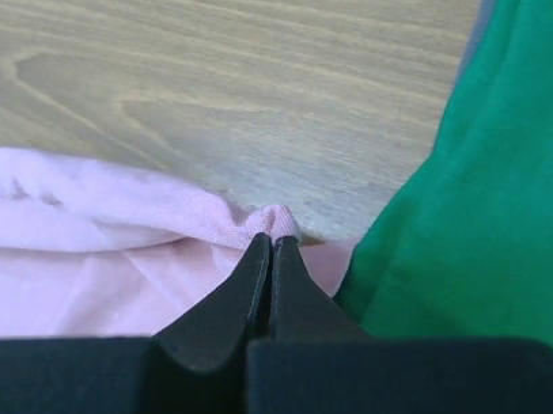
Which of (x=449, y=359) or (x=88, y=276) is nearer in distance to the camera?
(x=449, y=359)

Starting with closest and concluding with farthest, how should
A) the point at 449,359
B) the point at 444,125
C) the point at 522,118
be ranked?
the point at 449,359
the point at 522,118
the point at 444,125

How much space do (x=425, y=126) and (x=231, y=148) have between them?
9.4cm

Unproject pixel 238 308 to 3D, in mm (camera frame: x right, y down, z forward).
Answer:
(-7, 18, 94)

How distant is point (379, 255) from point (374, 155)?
0.066 metres

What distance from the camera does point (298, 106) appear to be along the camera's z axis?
24.9 cm

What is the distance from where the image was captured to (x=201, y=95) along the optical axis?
0.277 m

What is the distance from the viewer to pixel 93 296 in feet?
0.892

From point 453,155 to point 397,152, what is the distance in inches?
2.62

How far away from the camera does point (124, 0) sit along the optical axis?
32.0 cm

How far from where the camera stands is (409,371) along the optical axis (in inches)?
1.30

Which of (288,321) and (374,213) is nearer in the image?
(288,321)

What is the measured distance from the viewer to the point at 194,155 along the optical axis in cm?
27.0

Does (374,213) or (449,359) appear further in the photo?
(374,213)

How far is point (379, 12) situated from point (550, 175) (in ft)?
0.427

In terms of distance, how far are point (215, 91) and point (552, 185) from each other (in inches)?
6.98

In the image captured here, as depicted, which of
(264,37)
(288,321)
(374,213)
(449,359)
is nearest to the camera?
(449,359)

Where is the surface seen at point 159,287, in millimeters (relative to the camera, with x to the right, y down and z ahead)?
(-54, 37, 254)

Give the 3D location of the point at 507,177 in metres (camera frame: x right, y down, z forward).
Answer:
(0.065, -0.008, 0.146)

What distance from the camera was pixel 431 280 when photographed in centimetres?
15.4

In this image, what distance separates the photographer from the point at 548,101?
0.143m

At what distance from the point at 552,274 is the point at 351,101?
0.125 m

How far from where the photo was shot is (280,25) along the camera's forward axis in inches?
10.37
